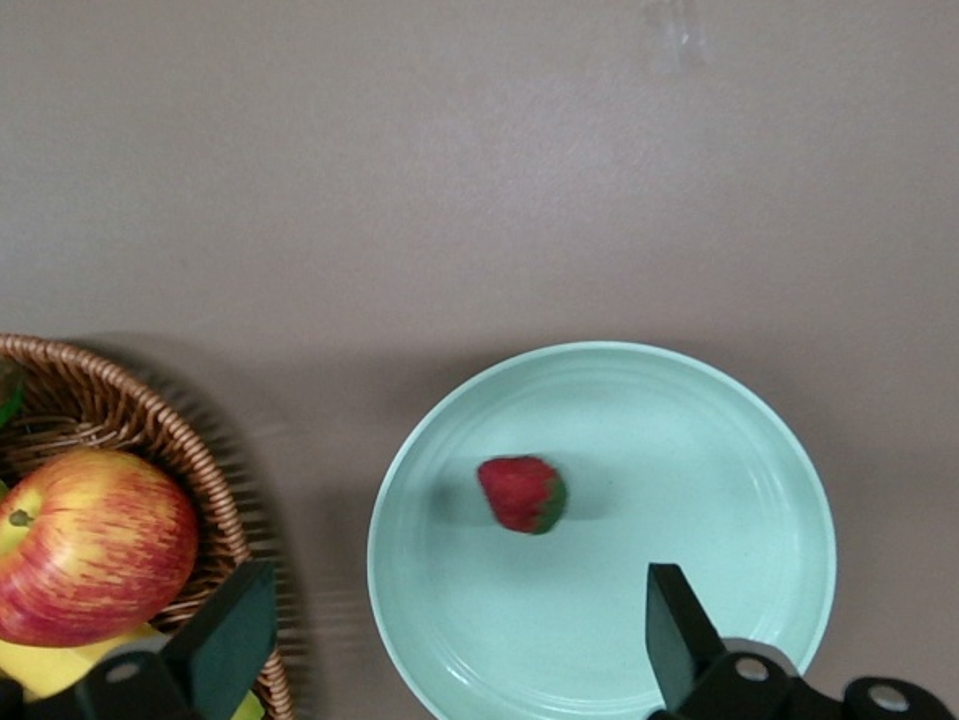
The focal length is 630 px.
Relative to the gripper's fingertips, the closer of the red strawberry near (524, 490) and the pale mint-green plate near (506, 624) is the red strawberry.
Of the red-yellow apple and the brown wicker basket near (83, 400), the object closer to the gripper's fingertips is the red-yellow apple.
